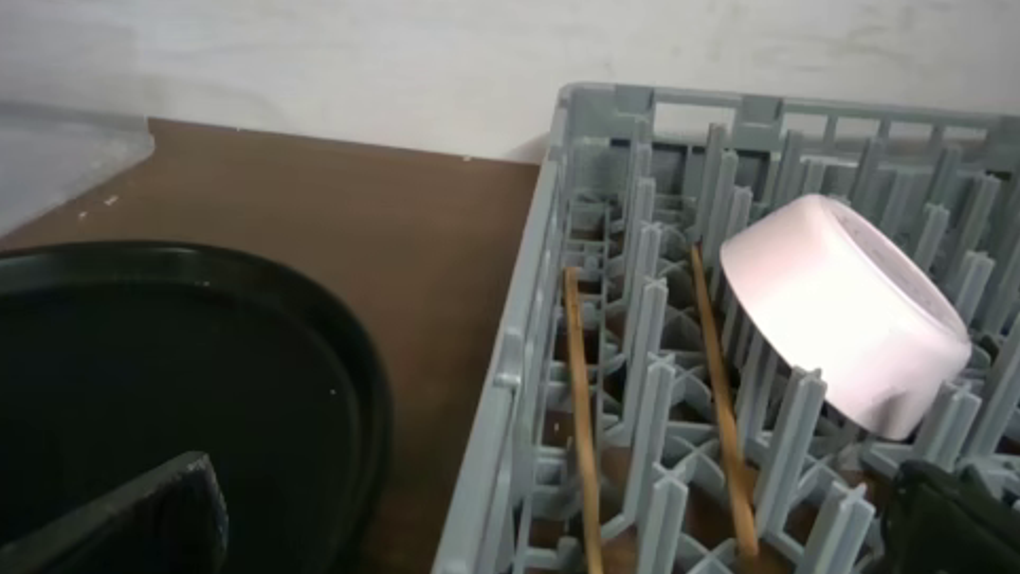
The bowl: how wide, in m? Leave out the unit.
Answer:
0.103
